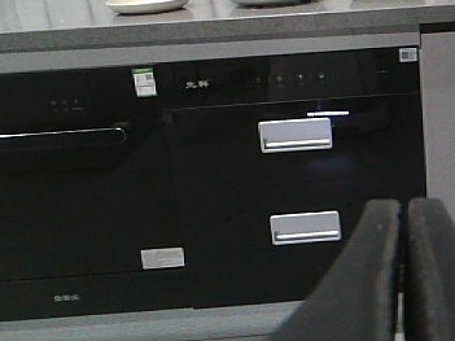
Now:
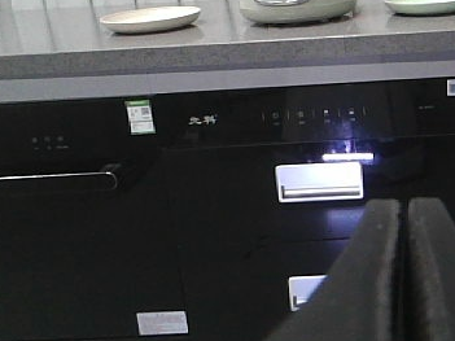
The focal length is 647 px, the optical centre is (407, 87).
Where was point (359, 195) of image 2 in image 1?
[329, 145]
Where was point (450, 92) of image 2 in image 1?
[402, 59]
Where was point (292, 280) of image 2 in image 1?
[273, 218]
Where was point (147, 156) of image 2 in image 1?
[150, 114]
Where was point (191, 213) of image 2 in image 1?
[188, 163]
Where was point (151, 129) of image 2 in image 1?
[153, 92]
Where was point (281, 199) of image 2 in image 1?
[264, 149]
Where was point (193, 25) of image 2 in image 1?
[184, 7]
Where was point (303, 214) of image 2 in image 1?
[283, 163]
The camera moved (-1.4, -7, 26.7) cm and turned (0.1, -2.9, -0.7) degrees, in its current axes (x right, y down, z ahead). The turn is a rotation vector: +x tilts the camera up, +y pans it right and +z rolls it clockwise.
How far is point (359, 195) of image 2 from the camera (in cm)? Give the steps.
In image 1: (329, 145)
Lens distortion: small
With the camera's turn undone = (329, 145) rotated by (-0.1, 2.9, 0.7) degrees = (361, 145)
Parallax in y = 145 - 195 = -50 px
Pixels from centre = 145 - 87 = 58 px
Depth = (focal length * move down - pixels from centre * move ahead) / parallax = (647 * (-7) - 58 * 26.7) / (-50) = (-4529 - 1548.6) / (-50) = -6077.6 / (-50) = 121.6 cm
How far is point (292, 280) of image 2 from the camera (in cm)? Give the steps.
In image 1: (273, 218)
Lens distortion: small
With the camera's turn undone = (273, 218) rotated by (-0.1, 2.9, 0.7) degrees = (305, 217)
Parallax in y = 217 - 280 = -63 px
Pixels from centre = 217 - 87 = 130 px
Depth = (focal length * move down - pixels from centre * move ahead) / parallax = (647 * (-7) - 130 * 26.7) / (-63) = (-4529 - 3471) / (-63) = -8000 / (-63) = 127.0 cm
